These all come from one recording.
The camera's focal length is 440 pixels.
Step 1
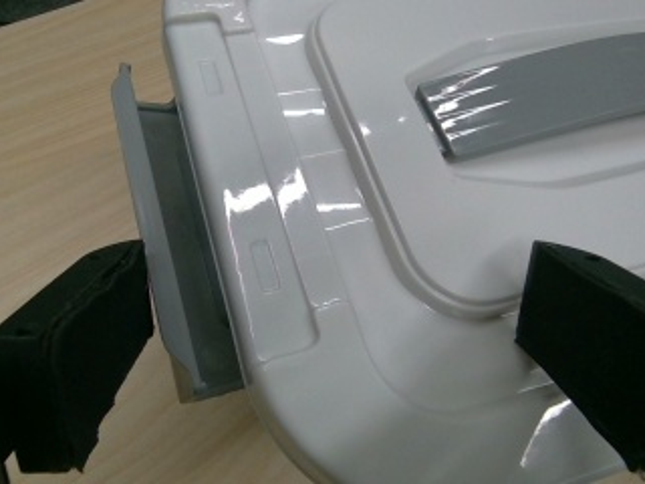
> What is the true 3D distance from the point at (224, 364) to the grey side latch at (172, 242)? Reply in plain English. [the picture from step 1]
3.1 cm
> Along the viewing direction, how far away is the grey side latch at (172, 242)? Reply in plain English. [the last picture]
I'd say 10.1 cm.
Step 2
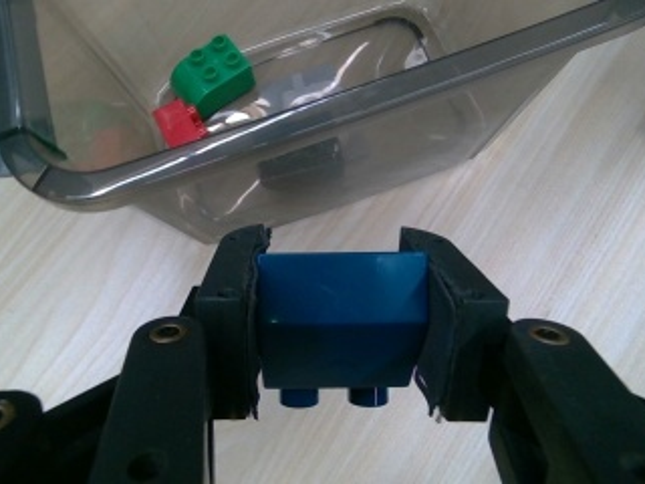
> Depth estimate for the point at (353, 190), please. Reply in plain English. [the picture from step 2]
24.0 cm.
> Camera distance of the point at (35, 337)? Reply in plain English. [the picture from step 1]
The depth is 5.8 cm.
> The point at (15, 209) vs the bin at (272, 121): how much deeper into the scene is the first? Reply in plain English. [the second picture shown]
The point at (15, 209) is farther by 13.9 cm.
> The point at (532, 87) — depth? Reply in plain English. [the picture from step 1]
Around 12.1 cm.
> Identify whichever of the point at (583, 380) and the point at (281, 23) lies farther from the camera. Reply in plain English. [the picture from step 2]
the point at (281, 23)
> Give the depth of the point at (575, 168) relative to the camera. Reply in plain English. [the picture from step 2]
Looks like 26.4 cm.
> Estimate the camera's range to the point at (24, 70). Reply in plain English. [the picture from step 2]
Looks like 15.5 cm.
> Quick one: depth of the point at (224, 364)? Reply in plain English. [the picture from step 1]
9.4 cm, roughly.
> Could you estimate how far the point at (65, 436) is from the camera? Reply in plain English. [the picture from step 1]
Approximately 6.1 cm.
